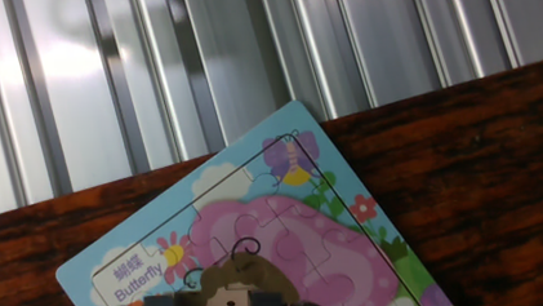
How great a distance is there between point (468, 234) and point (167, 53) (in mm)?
179

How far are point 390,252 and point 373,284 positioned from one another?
0.058 ft

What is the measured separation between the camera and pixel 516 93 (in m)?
0.314

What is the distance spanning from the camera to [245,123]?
298 millimetres

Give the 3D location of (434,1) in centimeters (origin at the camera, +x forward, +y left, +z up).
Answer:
(31.5, -8.5, 8.0)

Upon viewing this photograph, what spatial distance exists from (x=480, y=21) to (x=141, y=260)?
0.703 ft

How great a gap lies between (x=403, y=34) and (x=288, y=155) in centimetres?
8.9

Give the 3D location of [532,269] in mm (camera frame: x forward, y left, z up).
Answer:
(307, -130, -58)

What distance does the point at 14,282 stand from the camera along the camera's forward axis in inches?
10.92

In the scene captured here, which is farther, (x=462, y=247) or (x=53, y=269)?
(x=462, y=247)

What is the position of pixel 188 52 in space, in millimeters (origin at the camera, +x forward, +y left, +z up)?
(298, 43, 52)

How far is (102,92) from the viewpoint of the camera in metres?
0.291

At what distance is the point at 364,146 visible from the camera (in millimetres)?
302

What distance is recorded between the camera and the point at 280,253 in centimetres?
28.8

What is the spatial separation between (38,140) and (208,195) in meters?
0.091

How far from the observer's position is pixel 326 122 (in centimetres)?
30.1

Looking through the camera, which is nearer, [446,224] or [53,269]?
[53,269]

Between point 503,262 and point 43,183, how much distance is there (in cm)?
23.4

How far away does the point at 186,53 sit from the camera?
298 millimetres

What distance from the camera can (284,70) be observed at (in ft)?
0.993
